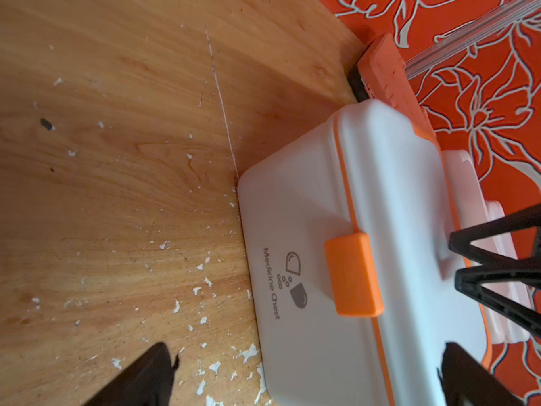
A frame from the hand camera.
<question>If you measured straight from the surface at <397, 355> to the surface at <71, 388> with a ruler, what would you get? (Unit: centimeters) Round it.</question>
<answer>Just about 18 centimeters.</answer>
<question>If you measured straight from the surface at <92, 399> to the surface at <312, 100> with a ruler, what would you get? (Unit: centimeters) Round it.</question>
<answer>Just about 39 centimeters.</answer>
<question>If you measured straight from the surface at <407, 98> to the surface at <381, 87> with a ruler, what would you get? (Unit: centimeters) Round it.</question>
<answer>Just about 11 centimeters.</answer>
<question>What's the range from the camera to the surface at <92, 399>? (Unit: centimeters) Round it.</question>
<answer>About 8 centimeters from the camera.</answer>
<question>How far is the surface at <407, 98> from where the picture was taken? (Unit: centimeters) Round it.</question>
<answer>Roughly 52 centimeters from the viewpoint.</answer>
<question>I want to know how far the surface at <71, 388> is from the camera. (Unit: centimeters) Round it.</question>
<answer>That's 17 centimeters.</answer>
